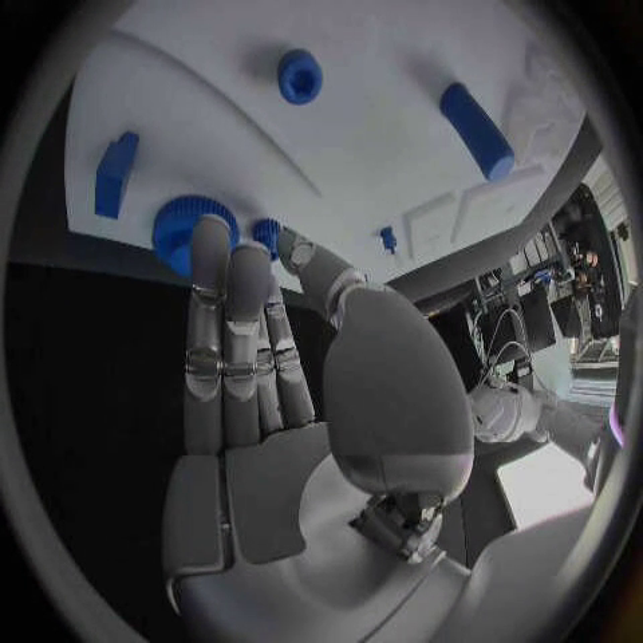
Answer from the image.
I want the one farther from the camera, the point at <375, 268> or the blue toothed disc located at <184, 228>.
the point at <375, 268>

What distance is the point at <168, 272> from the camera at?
0.144 metres

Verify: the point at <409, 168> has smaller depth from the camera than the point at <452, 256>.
yes

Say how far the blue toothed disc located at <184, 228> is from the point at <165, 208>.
0.018 metres

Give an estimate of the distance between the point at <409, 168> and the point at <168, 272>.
0.223 metres

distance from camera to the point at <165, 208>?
0.078 metres

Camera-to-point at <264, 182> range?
0.093 metres

